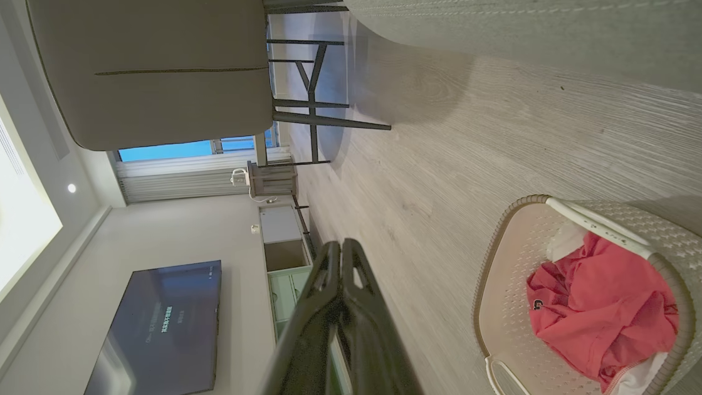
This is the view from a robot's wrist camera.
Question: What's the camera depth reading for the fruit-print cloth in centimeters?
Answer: Not in frame.

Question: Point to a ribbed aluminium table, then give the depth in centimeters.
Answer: Ribbed aluminium table not visible.

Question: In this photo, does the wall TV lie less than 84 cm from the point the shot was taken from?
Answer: No.

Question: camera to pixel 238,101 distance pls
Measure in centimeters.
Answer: 91.4

